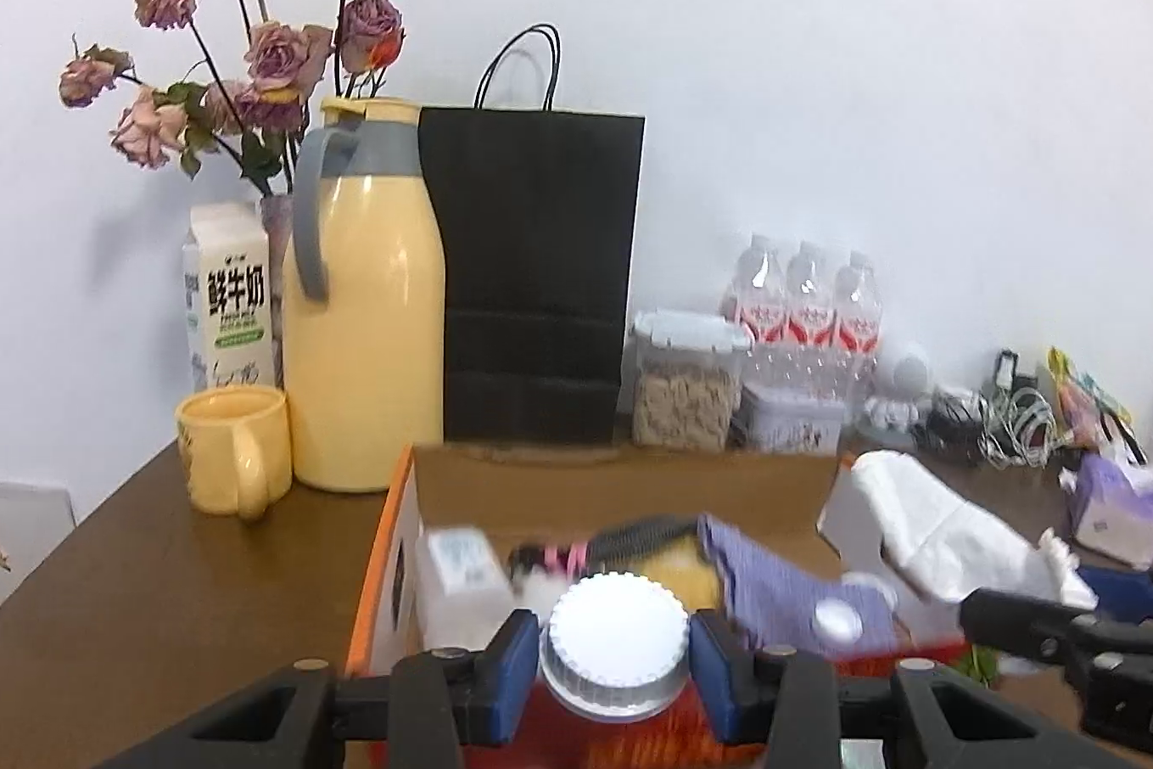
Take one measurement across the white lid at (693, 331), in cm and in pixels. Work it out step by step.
True span: about 11.8 cm
Opposite edges: (633, 325), (751, 337)
Span in pixels = sqrt((751 - 633)^2 + (337 - 325)^2) = 119 px
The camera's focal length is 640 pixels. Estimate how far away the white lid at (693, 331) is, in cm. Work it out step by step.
Distance = focal length * true span / span in pixels = 640 * 11.8 / 119 = 63.5 cm
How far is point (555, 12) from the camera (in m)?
0.564
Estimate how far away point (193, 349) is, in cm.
50.7
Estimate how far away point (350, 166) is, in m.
0.406
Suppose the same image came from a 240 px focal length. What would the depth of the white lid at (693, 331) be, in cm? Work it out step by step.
Distance = focal length * true span / span in pixels = 240 * 11.8 / 119 = 23.8 cm
